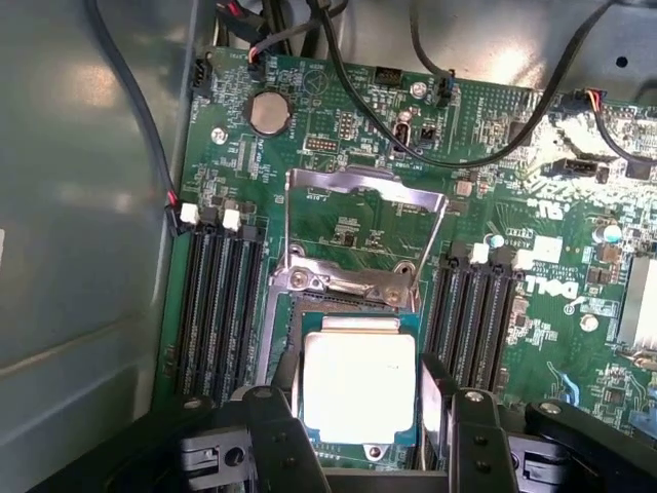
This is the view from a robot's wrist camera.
Operator: how far away is the small square cpu @ (x=360, y=385) from the camera in this shot
Give it in millimeters. Use a full sentence.
Robot: The depth at the small square cpu @ (x=360, y=385) is 139 millimeters.
Operator: Give the 3D distance separating the hinged silver metal load plate @ (x=360, y=222) and the green motherboard @ (x=513, y=307). Give it in millimeters. Use a full sentence.
Robot: Going straight from the hinged silver metal load plate @ (x=360, y=222) to the green motherboard @ (x=513, y=307) covers 87 millimeters.
Operator: Which of the hinged silver metal load plate @ (x=360, y=222) or point (x=605, y=435) is the shorter distance from the camera? Use a full sentence.
Robot: Of point (x=605, y=435) and the hinged silver metal load plate @ (x=360, y=222), the one nearer the lens is point (x=605, y=435).
Operator: Distance from camera: which is greater, the green motherboard @ (x=513, y=307) or point (x=83, y=97)? Use a full sentence.
Robot: Of the green motherboard @ (x=513, y=307) and point (x=83, y=97), the more distant from the viewpoint is the green motherboard @ (x=513, y=307).
Operator: Using depth, how far is point (x=83, y=97) from the small square cpu @ (x=360, y=385)? Give it in millimeters. Use a full sentence.
Robot: The direct distance between point (x=83, y=97) and the small square cpu @ (x=360, y=385) works out to 133 millimeters.
Operator: Depth reading at point (x=235, y=446)? Give it in millimeters. Use a full sentence.
Robot: As far as I can tell, point (x=235, y=446) is 97 millimeters from the camera.
Operator: Tell me the distance from the viewpoint to point (x=620, y=405). Give it in millimeters. Use a full sentence.
Robot: Point (x=620, y=405) has a depth from the camera of 200 millimeters.
